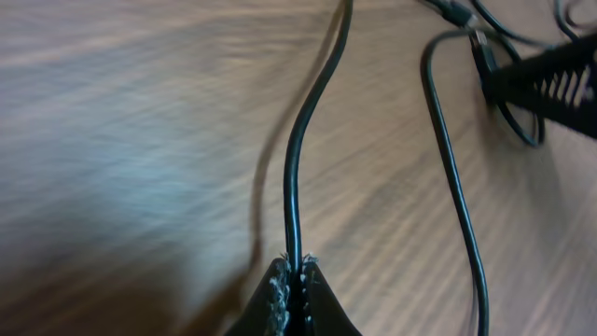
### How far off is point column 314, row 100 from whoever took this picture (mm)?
148 millimeters

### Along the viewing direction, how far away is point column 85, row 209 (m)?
0.094 meters

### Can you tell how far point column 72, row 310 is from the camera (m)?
0.086 meters

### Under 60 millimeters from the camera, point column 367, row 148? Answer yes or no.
no

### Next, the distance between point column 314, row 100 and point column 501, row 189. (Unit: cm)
15.6 centimeters

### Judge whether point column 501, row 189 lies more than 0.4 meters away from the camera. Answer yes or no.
no

